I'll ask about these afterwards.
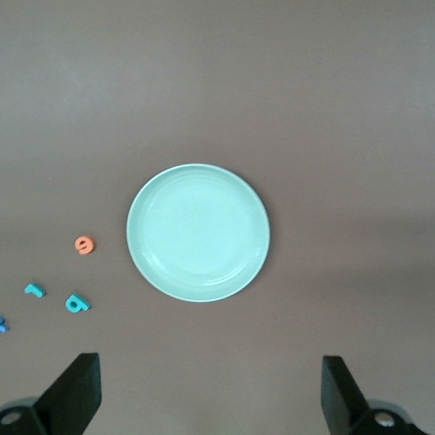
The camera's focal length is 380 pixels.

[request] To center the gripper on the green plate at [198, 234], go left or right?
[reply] left
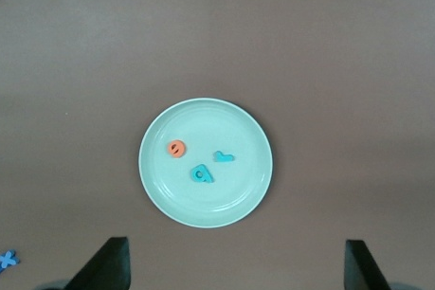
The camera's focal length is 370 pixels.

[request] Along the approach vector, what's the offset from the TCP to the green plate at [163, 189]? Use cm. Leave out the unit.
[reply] 39.3
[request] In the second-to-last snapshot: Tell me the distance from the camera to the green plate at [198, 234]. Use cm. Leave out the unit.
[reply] 54.6
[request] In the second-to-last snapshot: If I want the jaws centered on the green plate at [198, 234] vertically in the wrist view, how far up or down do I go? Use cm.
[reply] 0.4 up
